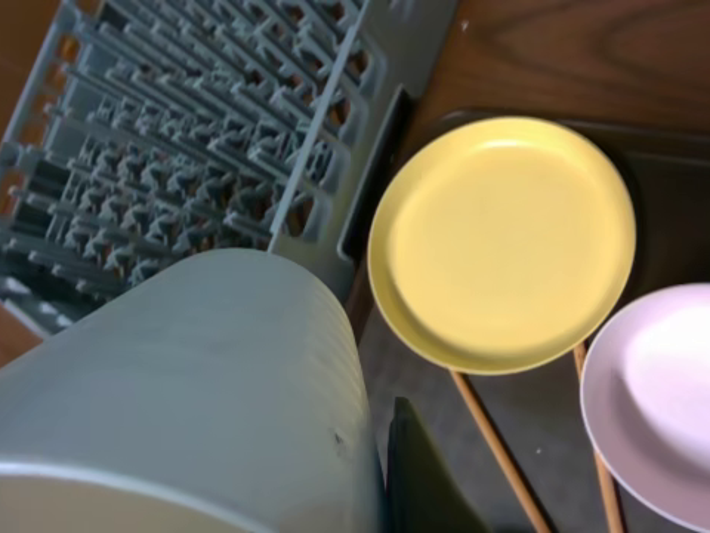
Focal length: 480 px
Checking: how far is the spot at pixel (28, 277) from my camera right now?
Options: 60.0 centimetres | 18.8 centimetres | 10.5 centimetres | 33.6 centimetres

60.0 centimetres

Could you tell me how far apart the spot at pixel (351, 498) and the spot at pixel (309, 268) really are?
Options: 30.7 centimetres | 9.2 centimetres | 16.8 centimetres

30.7 centimetres

Say how far the spot at pixel (28, 277) is from the spot at pixel (51, 224).
Options: 17.6 centimetres | 8.9 centimetres | 4.5 centimetres

8.9 centimetres

